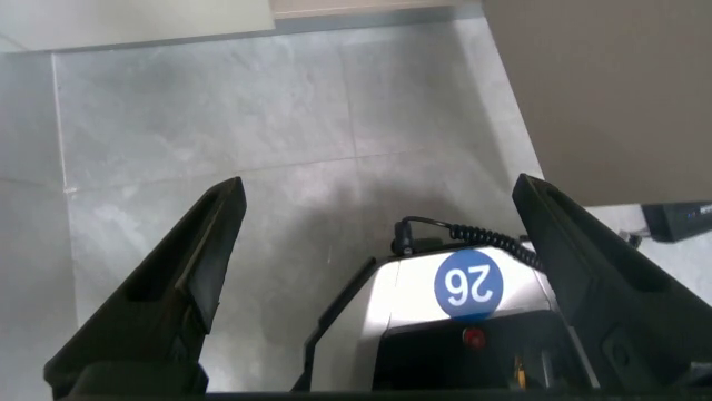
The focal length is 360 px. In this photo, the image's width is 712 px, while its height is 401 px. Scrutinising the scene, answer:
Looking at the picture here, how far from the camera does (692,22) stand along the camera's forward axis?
35.6 centimetres

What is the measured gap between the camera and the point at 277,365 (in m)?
0.724

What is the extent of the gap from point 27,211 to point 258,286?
0.401m

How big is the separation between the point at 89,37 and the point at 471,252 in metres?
0.661

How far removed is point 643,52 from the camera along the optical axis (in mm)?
411

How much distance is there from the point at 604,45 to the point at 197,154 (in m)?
0.683

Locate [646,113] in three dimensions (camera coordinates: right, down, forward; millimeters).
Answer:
(357, -109, 430)

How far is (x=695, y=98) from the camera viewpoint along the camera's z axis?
0.374m

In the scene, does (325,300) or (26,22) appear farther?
(325,300)

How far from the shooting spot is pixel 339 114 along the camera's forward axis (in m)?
0.737

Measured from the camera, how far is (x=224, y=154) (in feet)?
2.346

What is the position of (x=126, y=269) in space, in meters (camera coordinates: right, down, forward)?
(-0.429, 0.124, 0.689)

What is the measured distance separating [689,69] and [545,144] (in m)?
0.256

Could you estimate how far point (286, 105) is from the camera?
0.727 meters

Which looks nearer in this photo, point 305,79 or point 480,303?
point 480,303

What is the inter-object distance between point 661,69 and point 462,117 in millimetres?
385

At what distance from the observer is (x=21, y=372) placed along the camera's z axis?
0.554 m

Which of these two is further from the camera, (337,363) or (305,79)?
(305,79)

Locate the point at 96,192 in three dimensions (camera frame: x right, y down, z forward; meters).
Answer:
(-0.487, -0.023, 0.689)

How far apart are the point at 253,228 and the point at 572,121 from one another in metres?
0.583

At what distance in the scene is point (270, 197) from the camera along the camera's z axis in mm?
720
